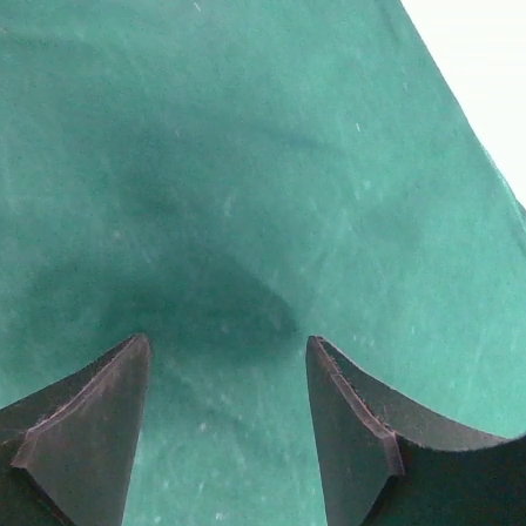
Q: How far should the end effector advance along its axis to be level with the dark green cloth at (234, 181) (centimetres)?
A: Roughly 3.8 centimetres ahead of the tips.
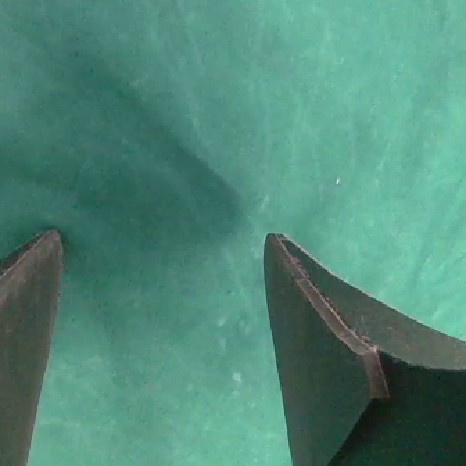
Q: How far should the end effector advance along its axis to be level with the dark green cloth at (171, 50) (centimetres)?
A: Roughly 3.8 centimetres ahead of the tips.
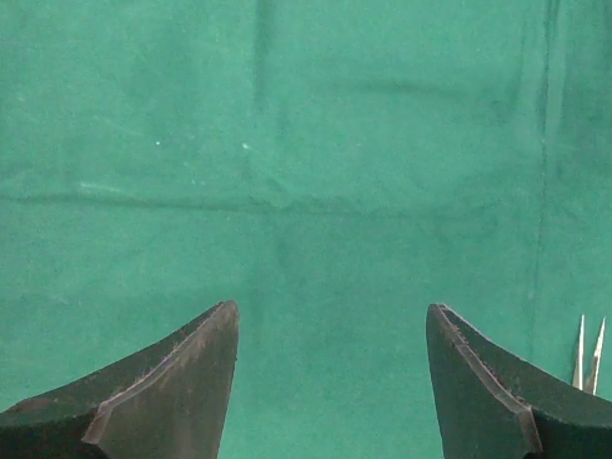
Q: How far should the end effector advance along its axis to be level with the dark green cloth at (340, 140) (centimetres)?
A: Roughly 13.9 centimetres ahead of the tips.
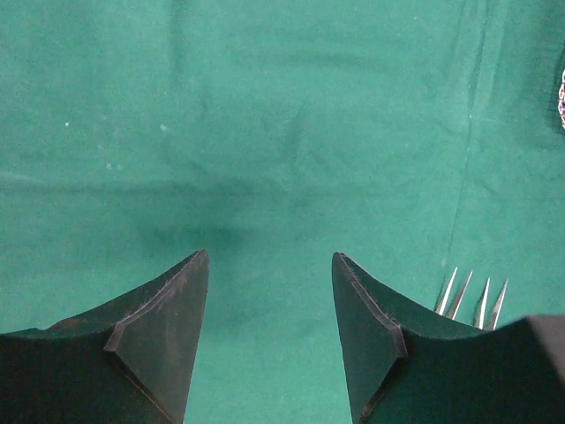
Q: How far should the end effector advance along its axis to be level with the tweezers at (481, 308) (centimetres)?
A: Roughly 2.9 centimetres ahead of the tips.
